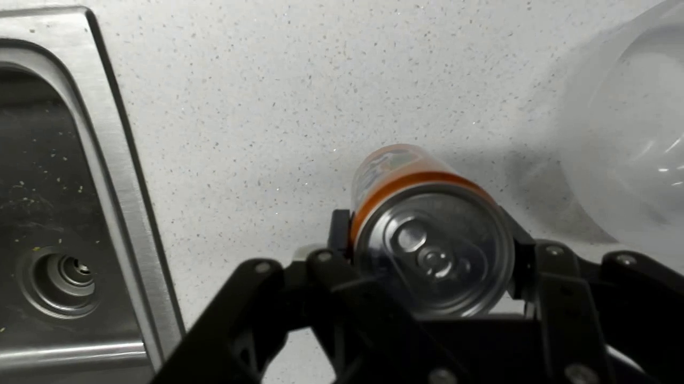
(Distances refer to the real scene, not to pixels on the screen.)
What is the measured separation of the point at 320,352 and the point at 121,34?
36.7cm

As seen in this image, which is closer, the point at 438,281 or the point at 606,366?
the point at 606,366

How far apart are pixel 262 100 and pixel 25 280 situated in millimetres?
488

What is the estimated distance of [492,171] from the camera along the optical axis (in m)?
0.372

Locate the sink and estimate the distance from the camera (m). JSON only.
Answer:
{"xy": [118, 176], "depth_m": 0.368}

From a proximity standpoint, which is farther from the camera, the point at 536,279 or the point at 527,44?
the point at 527,44

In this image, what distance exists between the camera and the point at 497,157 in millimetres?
368

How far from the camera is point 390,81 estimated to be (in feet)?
1.128

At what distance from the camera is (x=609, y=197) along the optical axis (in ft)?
1.245

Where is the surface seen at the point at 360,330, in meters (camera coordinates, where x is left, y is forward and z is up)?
(-0.004, 0.087, -0.031)

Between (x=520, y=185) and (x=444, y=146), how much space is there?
0.282ft

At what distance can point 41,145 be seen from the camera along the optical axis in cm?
48.7

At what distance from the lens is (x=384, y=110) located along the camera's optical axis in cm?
35.2

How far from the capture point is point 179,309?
42.0 cm

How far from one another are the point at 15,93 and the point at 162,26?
26.5 centimetres

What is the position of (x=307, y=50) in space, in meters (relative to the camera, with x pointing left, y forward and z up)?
(0.031, 0.335, 0.122)

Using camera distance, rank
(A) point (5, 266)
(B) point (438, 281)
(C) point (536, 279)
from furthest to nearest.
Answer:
(A) point (5, 266) > (B) point (438, 281) > (C) point (536, 279)

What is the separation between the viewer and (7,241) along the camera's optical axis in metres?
0.538
